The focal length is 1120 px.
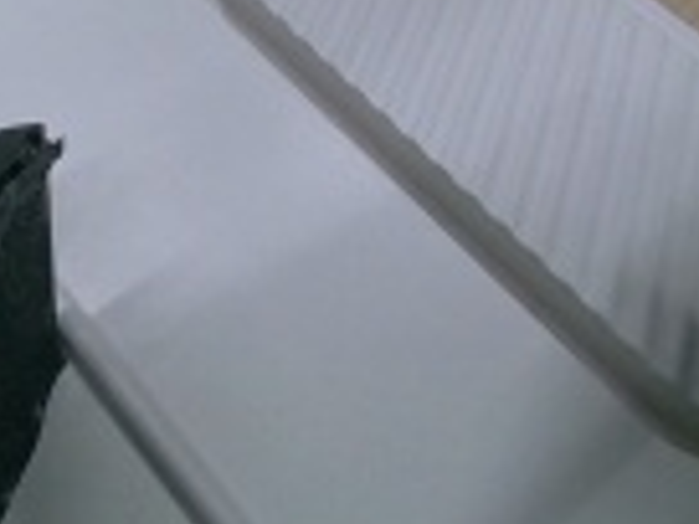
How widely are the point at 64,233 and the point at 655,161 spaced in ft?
0.21

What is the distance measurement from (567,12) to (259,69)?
40mm

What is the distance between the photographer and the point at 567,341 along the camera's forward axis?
0.12 metres

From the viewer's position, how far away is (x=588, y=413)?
11.5 centimetres

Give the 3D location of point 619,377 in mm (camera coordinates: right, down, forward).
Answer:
(26, 11, 111)

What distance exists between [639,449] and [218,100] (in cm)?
6.0

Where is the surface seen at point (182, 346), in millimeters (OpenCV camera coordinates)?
(-16, 8, 108)

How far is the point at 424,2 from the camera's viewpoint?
0.444 feet

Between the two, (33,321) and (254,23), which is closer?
(33,321)

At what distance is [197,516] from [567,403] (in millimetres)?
40

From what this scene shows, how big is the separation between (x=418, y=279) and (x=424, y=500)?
24mm

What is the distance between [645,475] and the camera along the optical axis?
0.11m

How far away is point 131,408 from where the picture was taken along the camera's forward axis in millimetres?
98

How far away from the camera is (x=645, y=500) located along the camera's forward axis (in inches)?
4.34

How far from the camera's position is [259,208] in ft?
0.40

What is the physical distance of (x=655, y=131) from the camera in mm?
128

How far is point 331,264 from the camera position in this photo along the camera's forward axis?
0.12 m

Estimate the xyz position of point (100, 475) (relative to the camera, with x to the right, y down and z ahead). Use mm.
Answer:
(-20, 17, 90)

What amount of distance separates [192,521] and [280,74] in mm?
57
